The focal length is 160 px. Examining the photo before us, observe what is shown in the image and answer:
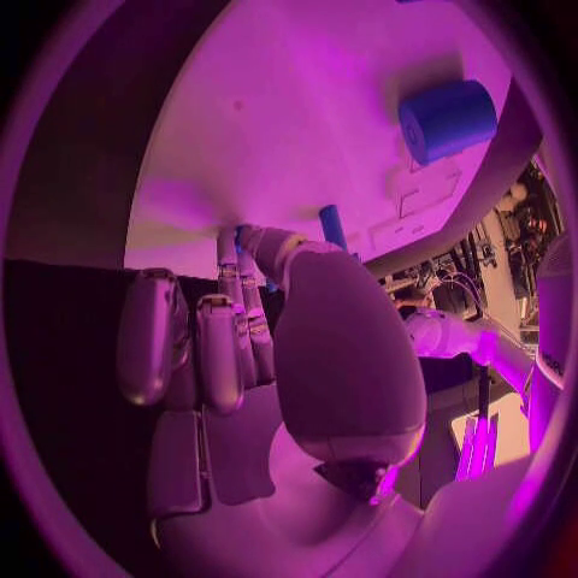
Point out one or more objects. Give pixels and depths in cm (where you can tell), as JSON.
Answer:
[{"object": "peg", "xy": [332, 225], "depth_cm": 12.1}, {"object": "cylinder", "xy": [448, 119]}]

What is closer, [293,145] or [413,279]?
[293,145]

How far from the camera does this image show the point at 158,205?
3.29 inches

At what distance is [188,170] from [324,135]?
0.077m

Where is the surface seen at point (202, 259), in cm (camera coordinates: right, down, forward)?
(-9.6, -2.7, 17.4)

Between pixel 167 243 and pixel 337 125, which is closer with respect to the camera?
pixel 337 125

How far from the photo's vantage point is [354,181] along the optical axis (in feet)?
0.378

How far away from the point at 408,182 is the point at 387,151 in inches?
1.35

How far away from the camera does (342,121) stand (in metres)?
0.068

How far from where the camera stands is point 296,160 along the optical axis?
0.087 metres

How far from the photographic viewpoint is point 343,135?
0.250ft

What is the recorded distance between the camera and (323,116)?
65mm

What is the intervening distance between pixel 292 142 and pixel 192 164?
0.055 m

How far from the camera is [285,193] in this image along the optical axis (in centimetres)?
11.0

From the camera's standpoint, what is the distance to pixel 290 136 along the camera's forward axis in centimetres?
7.2

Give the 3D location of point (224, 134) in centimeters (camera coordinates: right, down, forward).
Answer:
(-2.9, -5.9, 6.2)

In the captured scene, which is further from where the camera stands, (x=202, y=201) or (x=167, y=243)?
(x=167, y=243)

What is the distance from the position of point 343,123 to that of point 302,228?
9.6 cm
